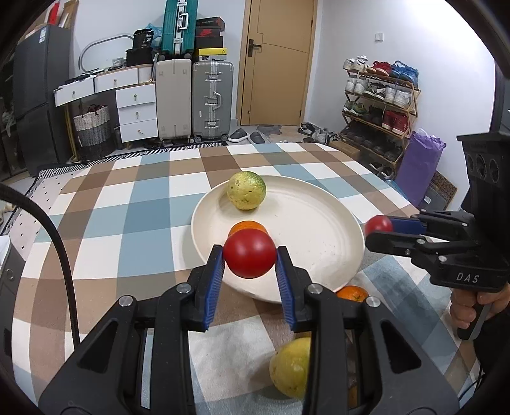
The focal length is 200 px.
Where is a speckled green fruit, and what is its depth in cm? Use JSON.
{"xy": [247, 186], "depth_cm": 23.2}
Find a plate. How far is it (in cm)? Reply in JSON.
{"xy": [303, 218], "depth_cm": 25.5}
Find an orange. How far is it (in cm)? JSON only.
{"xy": [353, 293], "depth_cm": 13.5}
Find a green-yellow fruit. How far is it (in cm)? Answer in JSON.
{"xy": [289, 363], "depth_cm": 8.4}
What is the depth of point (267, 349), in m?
0.123
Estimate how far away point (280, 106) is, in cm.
223.9
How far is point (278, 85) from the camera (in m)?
2.056
